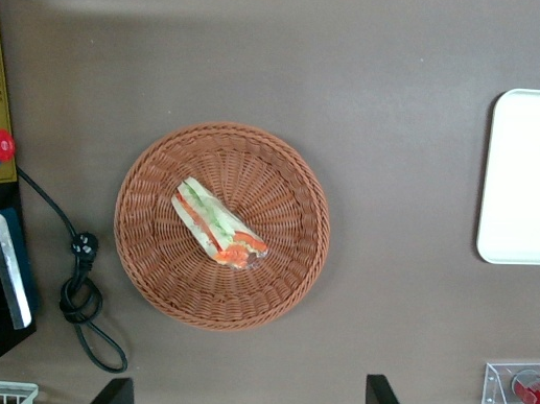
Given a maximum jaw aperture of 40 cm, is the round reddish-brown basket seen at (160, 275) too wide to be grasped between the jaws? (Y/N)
N.
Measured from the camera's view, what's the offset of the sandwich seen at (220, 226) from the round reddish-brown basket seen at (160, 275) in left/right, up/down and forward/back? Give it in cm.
10.0 cm right / 7.1 cm up / 5.4 cm back.
